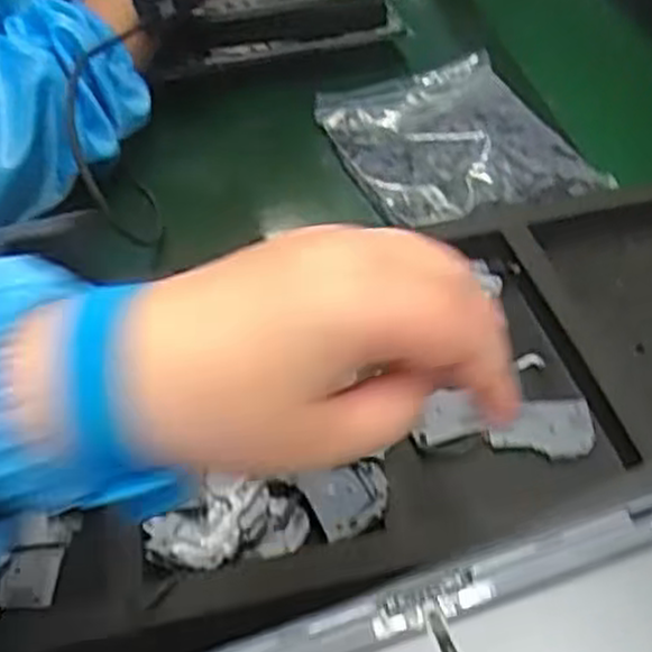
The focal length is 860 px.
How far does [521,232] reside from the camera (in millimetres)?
493

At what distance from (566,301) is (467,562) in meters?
0.256

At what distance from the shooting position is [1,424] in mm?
229

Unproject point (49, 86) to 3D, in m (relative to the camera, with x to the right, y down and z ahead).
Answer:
(-0.165, -0.142, 0.529)

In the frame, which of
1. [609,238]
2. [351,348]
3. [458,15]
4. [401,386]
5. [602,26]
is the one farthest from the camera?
[602,26]

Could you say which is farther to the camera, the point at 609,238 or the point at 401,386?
the point at 609,238

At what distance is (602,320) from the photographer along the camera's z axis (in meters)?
0.460

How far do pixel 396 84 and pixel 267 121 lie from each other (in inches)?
4.65

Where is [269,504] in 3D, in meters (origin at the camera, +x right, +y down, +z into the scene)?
(-0.025, 0.080, 0.384)

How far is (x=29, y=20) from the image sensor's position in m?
0.558

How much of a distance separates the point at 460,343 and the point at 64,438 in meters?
0.110

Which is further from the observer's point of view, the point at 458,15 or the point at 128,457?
the point at 458,15

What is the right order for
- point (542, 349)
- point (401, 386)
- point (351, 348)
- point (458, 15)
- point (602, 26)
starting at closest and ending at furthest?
point (351, 348) < point (401, 386) < point (542, 349) < point (458, 15) < point (602, 26)

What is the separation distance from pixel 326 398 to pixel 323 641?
6.8 cm

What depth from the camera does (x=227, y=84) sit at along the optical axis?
685mm

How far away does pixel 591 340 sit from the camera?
45.0cm

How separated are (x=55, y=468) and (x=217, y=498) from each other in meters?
0.145

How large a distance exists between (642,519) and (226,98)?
53.5 cm

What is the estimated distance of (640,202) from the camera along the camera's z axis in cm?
49.9

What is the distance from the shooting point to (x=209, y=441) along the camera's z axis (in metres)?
0.234

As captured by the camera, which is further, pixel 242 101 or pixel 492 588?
pixel 242 101

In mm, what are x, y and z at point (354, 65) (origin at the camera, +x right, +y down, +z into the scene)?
(23, -202, 680)

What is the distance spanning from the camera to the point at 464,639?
0.230 meters
